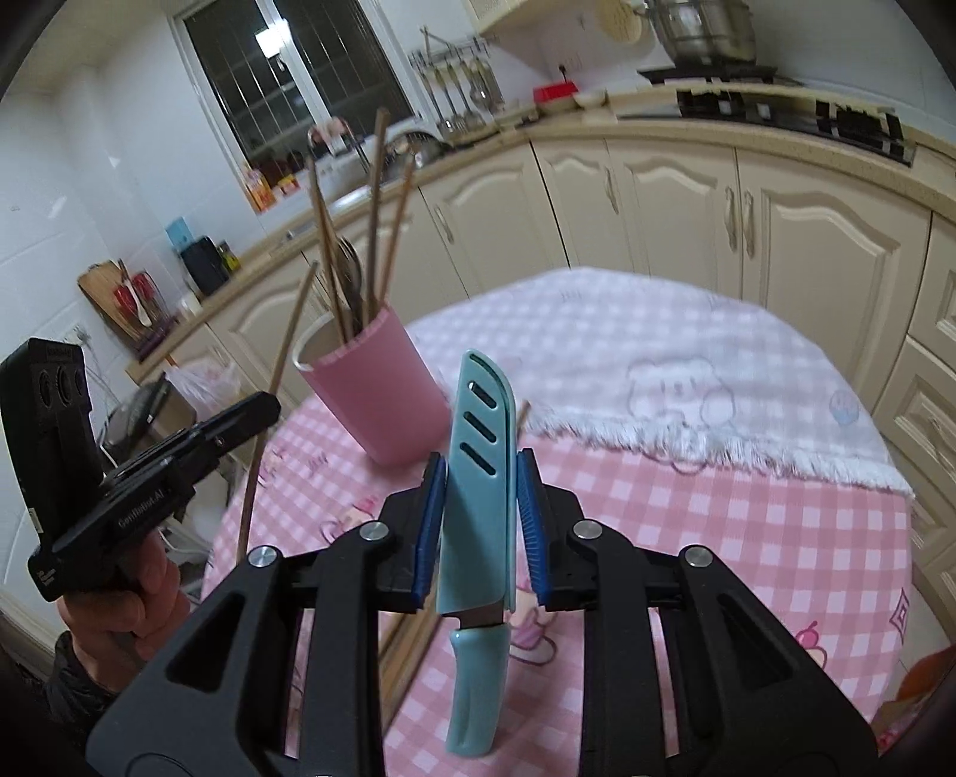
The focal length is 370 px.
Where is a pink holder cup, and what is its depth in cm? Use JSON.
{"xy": [373, 381], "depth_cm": 23.1}
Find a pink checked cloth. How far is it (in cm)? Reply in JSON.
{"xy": [762, 522], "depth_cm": 14.2}
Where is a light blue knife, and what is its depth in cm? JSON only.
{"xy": [476, 559], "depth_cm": 9.4}
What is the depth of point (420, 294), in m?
1.257
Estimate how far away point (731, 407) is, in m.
0.200
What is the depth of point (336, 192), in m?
1.445
